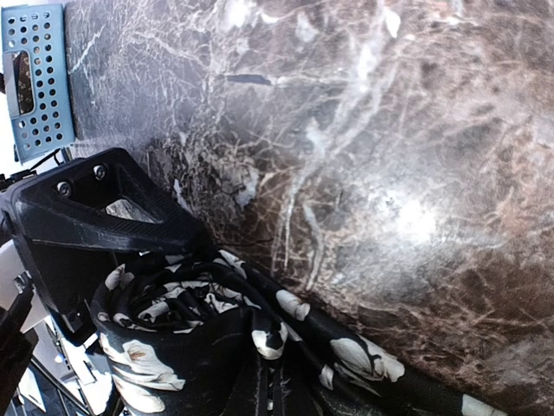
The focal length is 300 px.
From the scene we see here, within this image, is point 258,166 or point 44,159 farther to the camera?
point 44,159

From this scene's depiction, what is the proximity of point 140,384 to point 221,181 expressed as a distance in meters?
0.07

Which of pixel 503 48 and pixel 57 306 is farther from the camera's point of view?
pixel 57 306

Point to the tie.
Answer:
(216, 329)

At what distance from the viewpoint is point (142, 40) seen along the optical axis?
10.8cm

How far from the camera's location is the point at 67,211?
9.6 cm

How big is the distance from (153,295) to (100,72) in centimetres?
16.9

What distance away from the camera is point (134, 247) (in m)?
0.10

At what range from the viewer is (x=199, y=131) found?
9.5 centimetres

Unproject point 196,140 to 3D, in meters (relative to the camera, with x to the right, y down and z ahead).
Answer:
(-0.025, -0.023, 0.098)

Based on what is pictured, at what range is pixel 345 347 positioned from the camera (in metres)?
0.07

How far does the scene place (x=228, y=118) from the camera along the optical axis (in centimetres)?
8.1

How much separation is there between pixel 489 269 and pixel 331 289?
0.131 ft

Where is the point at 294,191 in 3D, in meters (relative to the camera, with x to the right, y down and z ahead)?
(0.006, -0.004, 0.071)

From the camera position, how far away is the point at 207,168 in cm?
9.8

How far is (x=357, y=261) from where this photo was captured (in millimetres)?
63

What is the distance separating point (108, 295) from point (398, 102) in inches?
3.72

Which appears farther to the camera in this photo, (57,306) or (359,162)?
(57,306)
